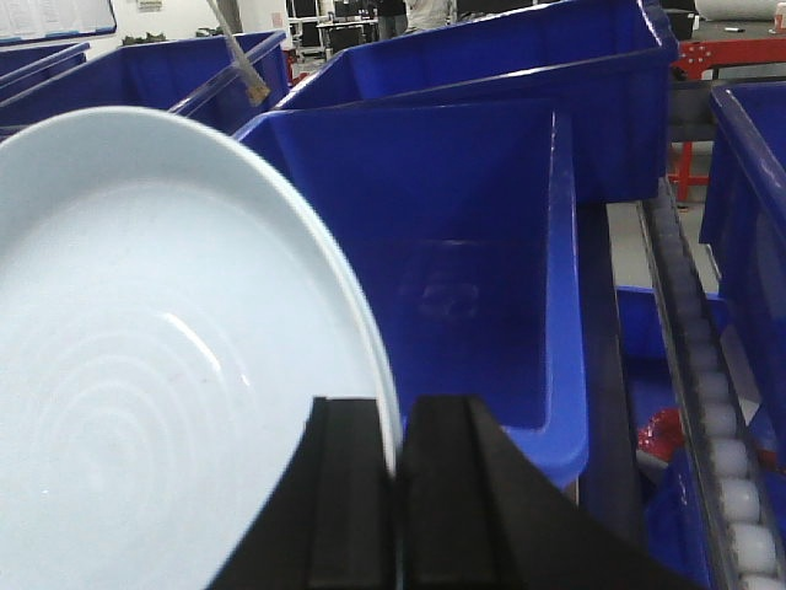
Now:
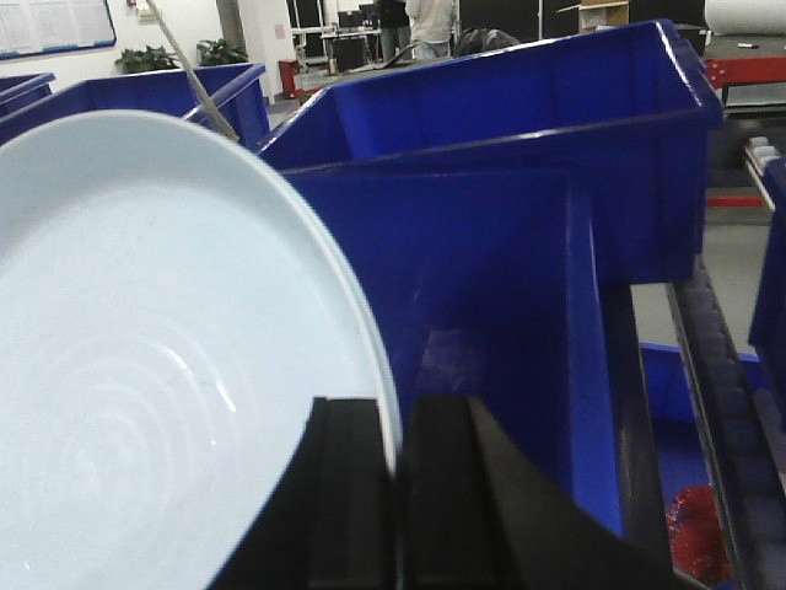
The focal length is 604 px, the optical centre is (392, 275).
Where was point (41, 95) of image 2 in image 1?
[77, 62]
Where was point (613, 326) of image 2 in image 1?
[590, 234]
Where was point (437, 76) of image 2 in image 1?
[443, 36]
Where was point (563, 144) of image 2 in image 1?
[550, 79]
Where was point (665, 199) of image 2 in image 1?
[633, 127]
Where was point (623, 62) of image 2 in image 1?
[605, 25]
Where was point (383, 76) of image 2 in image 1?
[393, 40]
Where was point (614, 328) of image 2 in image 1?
[591, 236]
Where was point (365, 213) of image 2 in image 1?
[384, 141]
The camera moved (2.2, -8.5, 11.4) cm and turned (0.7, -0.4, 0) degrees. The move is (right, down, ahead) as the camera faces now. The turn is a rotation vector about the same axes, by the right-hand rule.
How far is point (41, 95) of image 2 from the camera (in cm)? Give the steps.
Match in image 1: (77, 62)
Lens distortion: small
Corrected for the turn = (77, 62) rotated by (-0.7, 0.4, 0) degrees = (84, 71)
Shift in x = 84 - 41 = 43 px
Pixels from centre = 84 - 392 = -308 px
Depth = (focal length × move right - pixels from centre × move ahead) / shift = (604 × 2.2 - (-308) × 11.4) / 43 = (1328.8 - (-3511.2)) / 43 = 4840 / 43 = 112.6 cm
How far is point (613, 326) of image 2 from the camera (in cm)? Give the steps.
Match in image 1: (590, 234)
Lens distortion: small
Corrected for the turn = (590, 234) rotated by (-0.7, 0.4, 0) degrees = (595, 241)
Shift in y = 241 - 326 = -85 px
Pixels from centre = 241 - 275 = -34 px
Depth = (focal length × move down - pixels from centre × move ahead) / shift = (604 × (-8.5) - (-34) × 11.4) / (-85) = (-5134 - (-387.6)) / (-85) = -4746.4 / (-85) = 55.8 cm
